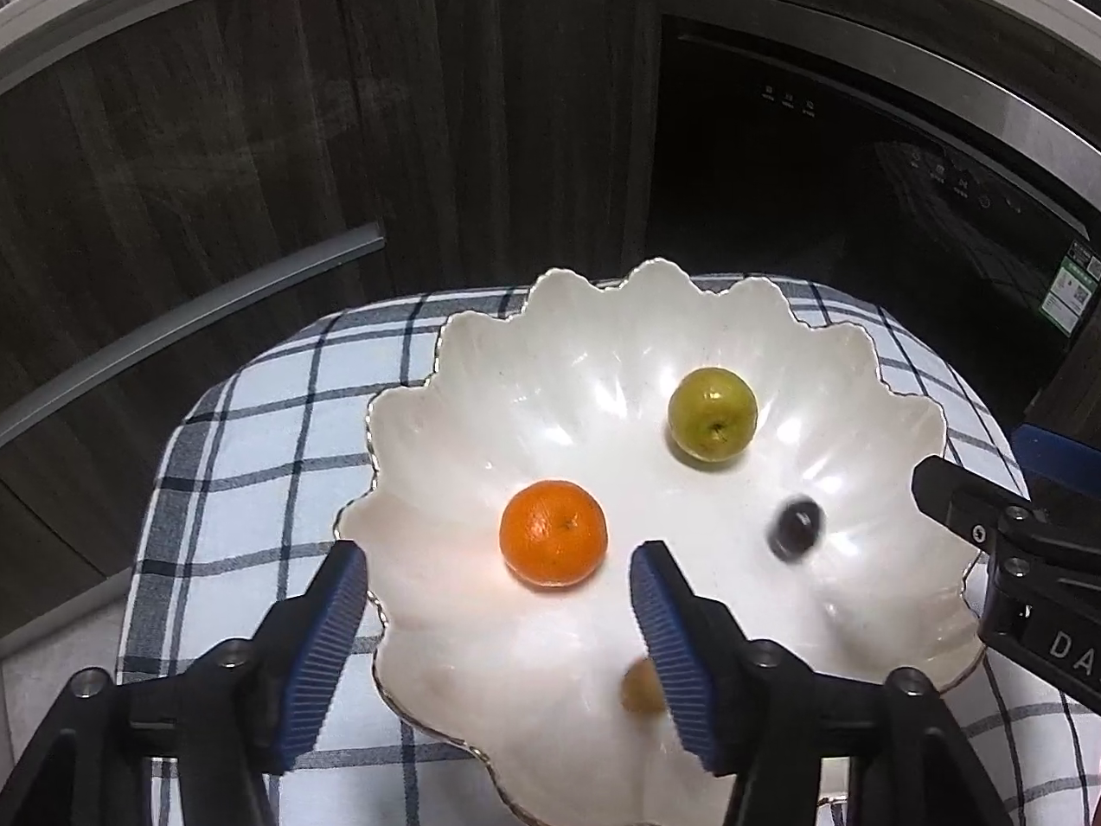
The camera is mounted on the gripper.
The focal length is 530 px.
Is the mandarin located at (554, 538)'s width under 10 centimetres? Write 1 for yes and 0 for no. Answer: 1
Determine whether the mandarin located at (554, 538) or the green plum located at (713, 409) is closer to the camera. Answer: the mandarin
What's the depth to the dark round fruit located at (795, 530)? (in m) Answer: The depth is 0.212 metres.
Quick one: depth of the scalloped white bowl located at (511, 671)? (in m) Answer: Maybe 0.197 metres.
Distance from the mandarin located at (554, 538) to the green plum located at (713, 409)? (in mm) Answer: Roughly 102 millimetres.
